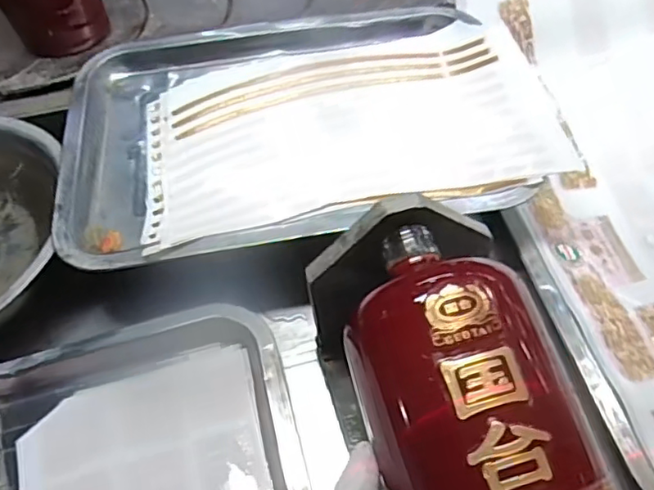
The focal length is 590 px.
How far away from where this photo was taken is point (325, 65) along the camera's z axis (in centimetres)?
45.1

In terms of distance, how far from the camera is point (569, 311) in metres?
0.354

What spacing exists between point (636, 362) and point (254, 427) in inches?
8.91

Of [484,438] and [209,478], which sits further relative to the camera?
[209,478]

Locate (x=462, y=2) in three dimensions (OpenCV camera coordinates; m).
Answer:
(0.113, -0.202, 0.484)

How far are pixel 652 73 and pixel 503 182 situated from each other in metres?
0.242

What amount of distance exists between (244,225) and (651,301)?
26.3 cm

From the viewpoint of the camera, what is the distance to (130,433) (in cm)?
33.8

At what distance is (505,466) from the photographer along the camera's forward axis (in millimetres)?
195

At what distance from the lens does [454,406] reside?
0.205 metres

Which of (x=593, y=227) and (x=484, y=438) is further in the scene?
(x=593, y=227)

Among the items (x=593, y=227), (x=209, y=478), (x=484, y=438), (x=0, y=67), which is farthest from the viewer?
(x=0, y=67)

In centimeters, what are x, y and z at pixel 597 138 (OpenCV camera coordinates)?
(21.5, -8.5, 45.7)

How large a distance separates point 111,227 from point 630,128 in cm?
39.9

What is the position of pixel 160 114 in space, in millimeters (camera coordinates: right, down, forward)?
(-122, -96, 435)

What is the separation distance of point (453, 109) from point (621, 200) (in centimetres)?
14.4

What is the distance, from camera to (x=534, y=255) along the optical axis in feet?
1.247

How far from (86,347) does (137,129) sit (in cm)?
16.2

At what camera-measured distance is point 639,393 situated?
0.324 metres

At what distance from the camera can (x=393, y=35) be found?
0.460 metres

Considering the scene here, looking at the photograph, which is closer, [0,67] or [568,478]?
[568,478]

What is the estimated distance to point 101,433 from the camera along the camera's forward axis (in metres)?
0.339

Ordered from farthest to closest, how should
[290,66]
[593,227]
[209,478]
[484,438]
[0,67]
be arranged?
[0,67], [290,66], [593,227], [209,478], [484,438]
